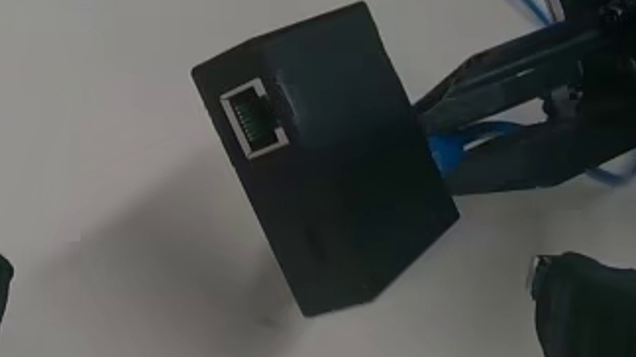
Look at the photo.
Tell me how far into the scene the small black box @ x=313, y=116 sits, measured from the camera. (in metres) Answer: 0.155
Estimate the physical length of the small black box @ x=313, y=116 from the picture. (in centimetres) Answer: 5.7
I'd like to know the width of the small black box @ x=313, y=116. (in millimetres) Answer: 41
